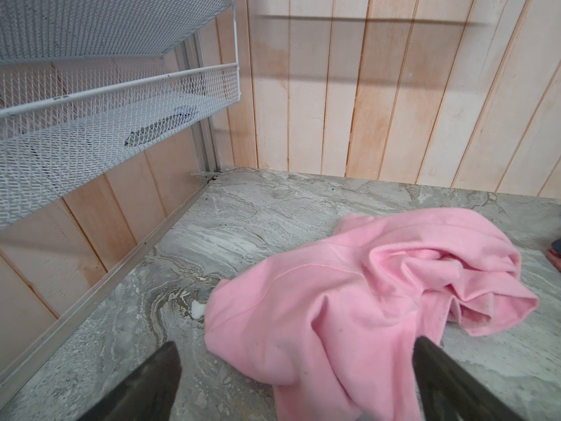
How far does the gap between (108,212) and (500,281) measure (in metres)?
0.443

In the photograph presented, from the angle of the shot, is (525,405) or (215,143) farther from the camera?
(215,143)

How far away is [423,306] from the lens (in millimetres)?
163

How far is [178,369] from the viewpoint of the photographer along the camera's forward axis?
9.4 centimetres

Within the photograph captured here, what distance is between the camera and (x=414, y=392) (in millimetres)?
136

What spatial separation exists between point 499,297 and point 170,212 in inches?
18.42

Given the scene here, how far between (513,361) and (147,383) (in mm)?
270

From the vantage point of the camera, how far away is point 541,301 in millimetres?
225

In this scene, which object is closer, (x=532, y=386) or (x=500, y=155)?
(x=532, y=386)

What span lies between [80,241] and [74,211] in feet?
0.116

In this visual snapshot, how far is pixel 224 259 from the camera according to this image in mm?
291

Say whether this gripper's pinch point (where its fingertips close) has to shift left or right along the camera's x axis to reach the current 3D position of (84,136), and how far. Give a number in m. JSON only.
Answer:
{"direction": "left", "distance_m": 0.137}

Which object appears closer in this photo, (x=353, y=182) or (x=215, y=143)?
(x=353, y=182)

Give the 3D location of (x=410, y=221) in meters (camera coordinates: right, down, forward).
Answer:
(0.118, 0.010, 0.206)

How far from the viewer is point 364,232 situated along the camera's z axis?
0.230 metres

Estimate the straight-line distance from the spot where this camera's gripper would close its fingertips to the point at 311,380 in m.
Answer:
0.060

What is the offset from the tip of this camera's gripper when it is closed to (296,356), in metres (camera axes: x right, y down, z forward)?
(0.004, 0.030, 0.048)

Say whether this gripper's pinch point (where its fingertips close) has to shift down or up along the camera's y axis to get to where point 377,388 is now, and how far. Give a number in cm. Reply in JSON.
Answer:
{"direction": "down", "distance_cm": 5.0}

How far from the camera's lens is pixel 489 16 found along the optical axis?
0.314 metres

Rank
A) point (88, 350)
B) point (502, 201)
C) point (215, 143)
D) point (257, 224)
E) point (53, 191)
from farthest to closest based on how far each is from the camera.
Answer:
1. point (215, 143)
2. point (502, 201)
3. point (257, 224)
4. point (88, 350)
5. point (53, 191)

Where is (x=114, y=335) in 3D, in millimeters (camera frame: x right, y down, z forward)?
(-149, 106, 222)

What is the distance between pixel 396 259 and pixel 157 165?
0.388m

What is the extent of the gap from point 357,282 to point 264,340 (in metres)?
0.076

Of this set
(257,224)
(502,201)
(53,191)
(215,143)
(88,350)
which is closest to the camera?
(53,191)

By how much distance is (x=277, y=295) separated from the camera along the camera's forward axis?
18.1 cm

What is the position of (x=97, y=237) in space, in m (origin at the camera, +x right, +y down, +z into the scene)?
(-0.237, 0.033, 0.323)

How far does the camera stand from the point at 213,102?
319mm
